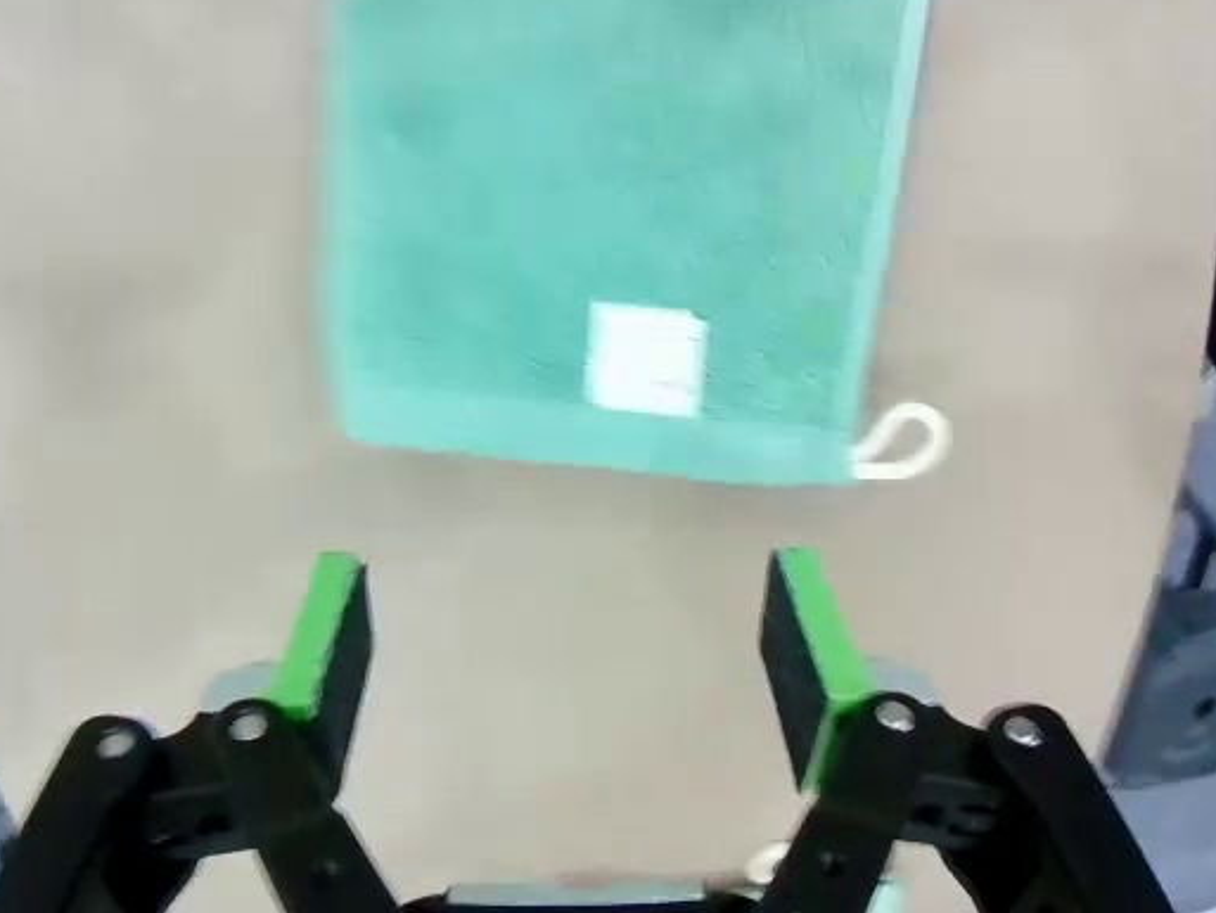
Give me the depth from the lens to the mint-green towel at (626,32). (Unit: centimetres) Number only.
24.5
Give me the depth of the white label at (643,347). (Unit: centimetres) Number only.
27.4
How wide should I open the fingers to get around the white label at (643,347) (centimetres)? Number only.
3.7
